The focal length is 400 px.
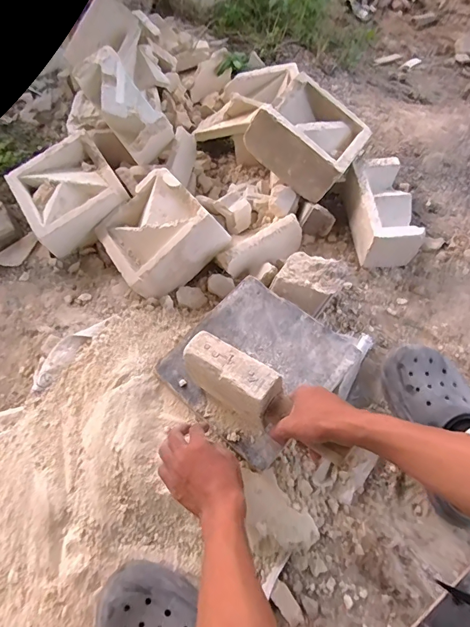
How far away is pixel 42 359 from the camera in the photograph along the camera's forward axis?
727 millimetres

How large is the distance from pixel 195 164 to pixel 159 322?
1.448ft

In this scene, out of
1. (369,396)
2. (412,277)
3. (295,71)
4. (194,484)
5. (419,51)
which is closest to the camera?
(194,484)

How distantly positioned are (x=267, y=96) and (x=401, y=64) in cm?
75.2

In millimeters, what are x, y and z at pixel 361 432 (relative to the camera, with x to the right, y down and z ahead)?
(134, 126, 429)

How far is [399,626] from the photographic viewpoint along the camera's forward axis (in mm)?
542

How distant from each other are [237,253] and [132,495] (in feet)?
1.44

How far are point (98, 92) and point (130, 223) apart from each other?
27.2 centimetres

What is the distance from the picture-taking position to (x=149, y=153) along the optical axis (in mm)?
832

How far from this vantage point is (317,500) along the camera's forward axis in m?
0.61

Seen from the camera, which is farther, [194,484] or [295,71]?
[295,71]

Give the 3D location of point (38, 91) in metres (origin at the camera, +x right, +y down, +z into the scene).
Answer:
(-0.561, -0.633, 1.154)

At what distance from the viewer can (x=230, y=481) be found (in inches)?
18.54

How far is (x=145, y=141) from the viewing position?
814mm

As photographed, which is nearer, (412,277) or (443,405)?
(443,405)

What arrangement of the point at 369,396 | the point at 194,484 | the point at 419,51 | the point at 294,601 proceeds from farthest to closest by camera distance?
1. the point at 419,51
2. the point at 369,396
3. the point at 294,601
4. the point at 194,484

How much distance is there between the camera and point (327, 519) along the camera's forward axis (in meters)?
0.61

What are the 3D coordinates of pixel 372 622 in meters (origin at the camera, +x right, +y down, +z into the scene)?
(0.186, 0.419, 0.548)

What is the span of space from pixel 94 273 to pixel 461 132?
908 millimetres

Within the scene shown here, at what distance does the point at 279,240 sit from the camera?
2.581 ft

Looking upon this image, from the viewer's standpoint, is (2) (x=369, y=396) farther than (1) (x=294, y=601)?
Yes

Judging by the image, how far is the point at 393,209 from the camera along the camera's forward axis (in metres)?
0.78

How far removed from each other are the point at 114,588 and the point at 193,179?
78.4 cm
